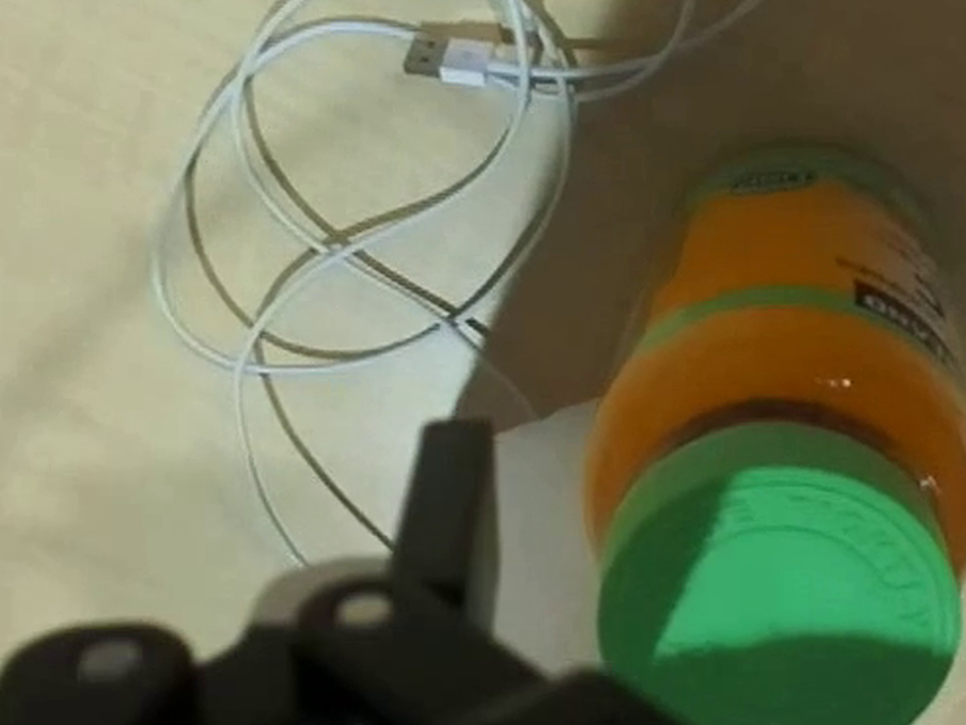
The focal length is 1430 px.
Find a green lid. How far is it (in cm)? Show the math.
Position in the image: (781, 589)
Opposite edges: (632, 487), (935, 689)
Span in pixels = √((935 − 632)² + (689 − 487)²) = 364 px
Actual span ≈ 7.0 cm
Distance from the camera = focal length × actual span ÷ span in pixels = 1430 × 7.0 ÷ 364 = 27.5 cm
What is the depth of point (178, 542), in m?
0.519
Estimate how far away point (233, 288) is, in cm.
47.6
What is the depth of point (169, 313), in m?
0.479
